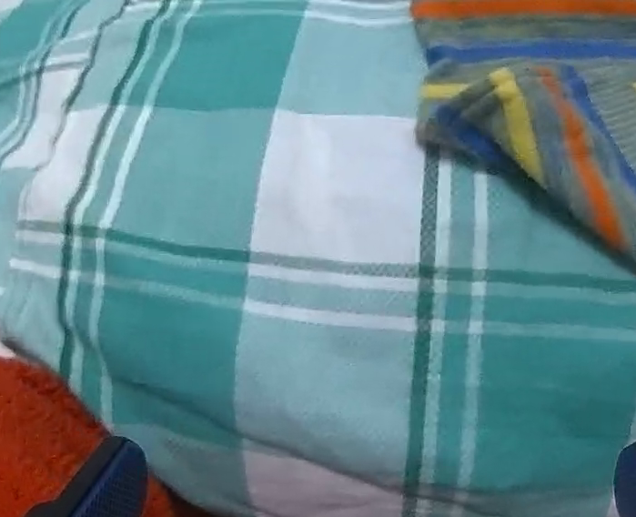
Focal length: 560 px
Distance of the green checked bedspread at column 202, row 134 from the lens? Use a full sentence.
In camera coordinates, the green checked bedspread at column 202, row 134 has a depth of 0.24 m.
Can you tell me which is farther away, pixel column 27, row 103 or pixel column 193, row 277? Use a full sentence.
From the camera's viewpoint, the farther of pixel column 27, row 103 and pixel column 193, row 277 is pixel column 27, row 103.
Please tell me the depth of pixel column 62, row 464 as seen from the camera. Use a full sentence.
Measured from the camera, pixel column 62, row 464 is 0.20 m away.
